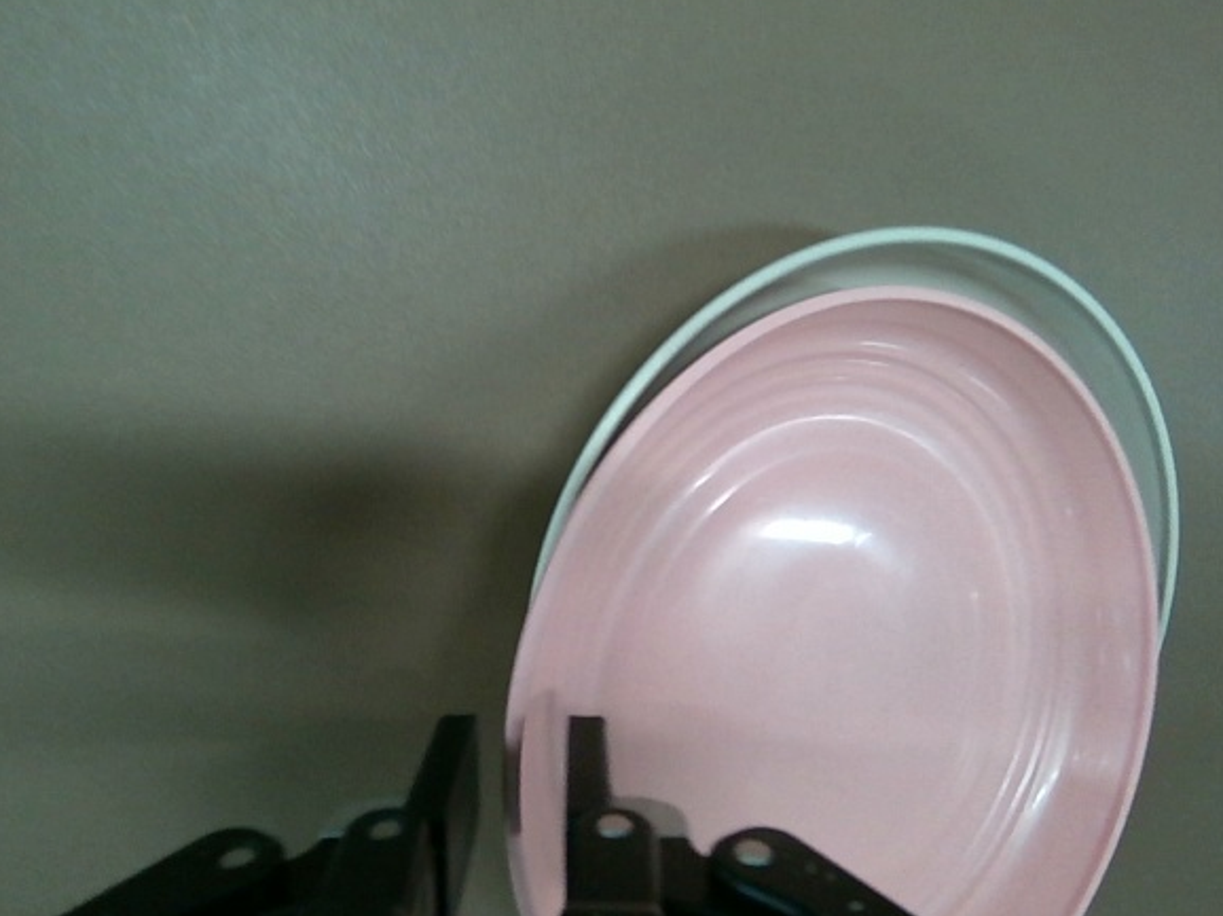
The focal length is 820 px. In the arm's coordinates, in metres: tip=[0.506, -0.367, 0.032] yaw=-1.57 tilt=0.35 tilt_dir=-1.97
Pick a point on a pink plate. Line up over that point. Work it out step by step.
Pink plate: at (847, 595)
Spot straight below the gripper: (522, 765)
Error right in the image ≈ 0.081 m
Error up in the image ≈ 0.021 m
Image right, in the arm's axes = (cos(yaw), sin(yaw)) = (cos(-1.57), sin(-1.57)) = (0.001, -1.000)
Image up, in the arm's axes = (-sin(yaw), cos(yaw)) = (1.000, 0.001)
Move = error right × image right + error up × image up = 0.081 × (0.001, -1.000) + 0.021 × (1.000, 0.001) = (0.021, -0.081) m
Goal = tip + move = (0.506, -0.367) + (0.021, -0.081) = (0.527, -0.448) m
Length of the move = √(0.021² + (-0.081)²) = 0.084 m
Lined up before moving (within 0.02 m)? 0.084 ≥ 0.02, so no
